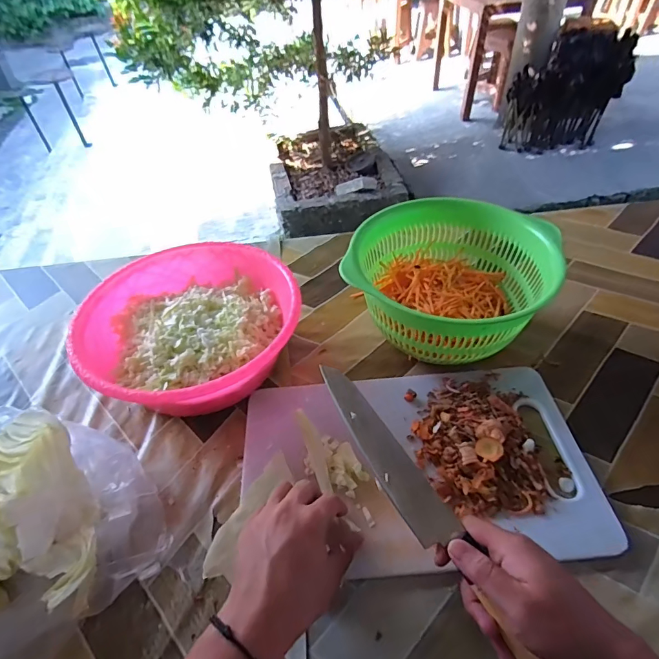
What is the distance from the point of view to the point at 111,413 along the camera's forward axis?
1.571ft

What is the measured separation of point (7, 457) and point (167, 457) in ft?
0.44

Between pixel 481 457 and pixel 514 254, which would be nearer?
pixel 481 457

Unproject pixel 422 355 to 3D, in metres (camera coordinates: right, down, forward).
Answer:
(0.102, 0.029, 0.464)

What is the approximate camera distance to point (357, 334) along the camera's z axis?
21.64 inches

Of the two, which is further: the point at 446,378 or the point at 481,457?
the point at 446,378

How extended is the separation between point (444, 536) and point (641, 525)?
18.8cm

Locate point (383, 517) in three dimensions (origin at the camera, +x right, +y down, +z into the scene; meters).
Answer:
(0.048, 0.168, 0.378)

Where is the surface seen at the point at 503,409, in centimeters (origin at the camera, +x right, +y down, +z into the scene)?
(18.1, 8.3, 44.0)

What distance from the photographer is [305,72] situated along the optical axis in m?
2.47

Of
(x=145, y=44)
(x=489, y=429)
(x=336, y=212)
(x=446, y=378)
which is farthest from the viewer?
(x=336, y=212)

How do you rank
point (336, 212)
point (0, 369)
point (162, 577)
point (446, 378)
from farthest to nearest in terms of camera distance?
1. point (336, 212)
2. point (0, 369)
3. point (446, 378)
4. point (162, 577)

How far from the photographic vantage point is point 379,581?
1.141 ft

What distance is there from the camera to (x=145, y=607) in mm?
343

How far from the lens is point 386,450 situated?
1.166 feet

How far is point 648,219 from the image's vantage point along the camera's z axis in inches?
26.94

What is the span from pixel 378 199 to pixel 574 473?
76.52 inches

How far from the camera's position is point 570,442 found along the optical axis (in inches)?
16.43

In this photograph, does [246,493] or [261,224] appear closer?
[246,493]

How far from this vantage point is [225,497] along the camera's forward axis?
404 millimetres

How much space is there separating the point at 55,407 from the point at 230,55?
206.5 centimetres

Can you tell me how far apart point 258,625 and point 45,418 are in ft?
0.85

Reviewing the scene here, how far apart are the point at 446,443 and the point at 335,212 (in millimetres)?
1896
